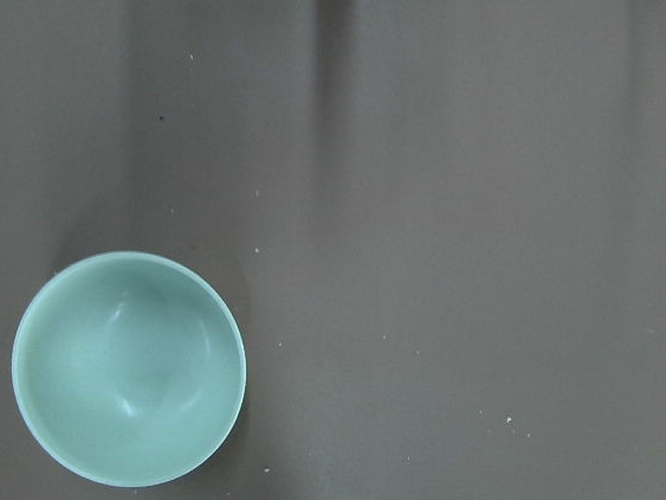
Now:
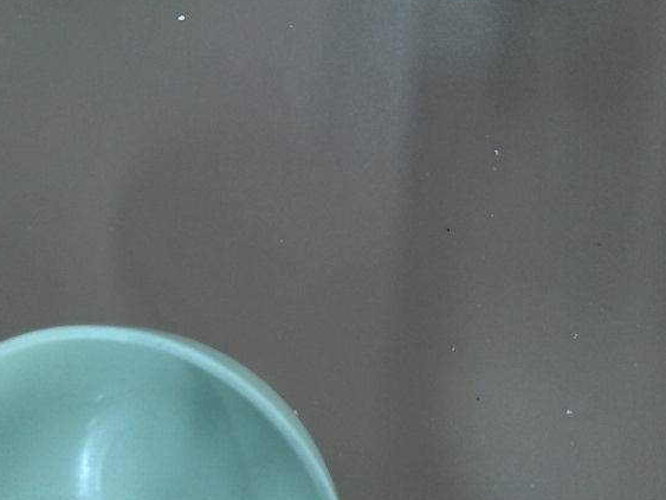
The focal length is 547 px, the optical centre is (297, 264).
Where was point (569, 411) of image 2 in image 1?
[256, 249]
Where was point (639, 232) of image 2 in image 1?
[294, 113]
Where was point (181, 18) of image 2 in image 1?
out of view
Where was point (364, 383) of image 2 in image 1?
[108, 243]
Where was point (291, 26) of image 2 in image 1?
out of view
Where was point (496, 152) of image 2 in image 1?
[191, 56]
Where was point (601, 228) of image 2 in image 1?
[268, 111]
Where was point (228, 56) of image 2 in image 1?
out of view
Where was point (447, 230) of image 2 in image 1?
[161, 119]
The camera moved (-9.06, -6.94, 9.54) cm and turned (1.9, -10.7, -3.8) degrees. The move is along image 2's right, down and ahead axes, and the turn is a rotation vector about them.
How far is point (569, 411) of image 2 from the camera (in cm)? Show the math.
Same point in image 1: (256, 249)
Lens distortion: small
Without the rotation = (256, 249) rotated by (-1.9, 10.7, 3.8) degrees = (359, 268)
Shift in x = 359 - 569 = -210 px
Pixels from centre = 359 - 297 = 62 px
Depth = (focal length · move right - pixels from centre · move ahead) / shift = (547 · (-9.06) - 62 · 9.54) / (-210) = (-4955.82 - 591.48) / (-210) = -5547.3 / (-210) = 26.4 cm
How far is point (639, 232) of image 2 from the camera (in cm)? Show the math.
Same point in image 1: (294, 113)
Lens distortion: small
Without the rotation = (294, 113) rotated by (-1.9, 10.7, 3.8) degrees = (406, 133)
Shift in x = 406 - 639 = -233 px
Pixels from centre = 406 - 297 = 109 px
Depth = (focal length · move right - pixels from centre · move ahead) / shift = (547 · (-9.06) - 109 · 9.54) / (-233) = (-4955.82 - 1039.86) / (-233) = -5995.68 / (-233) = 25.7 cm
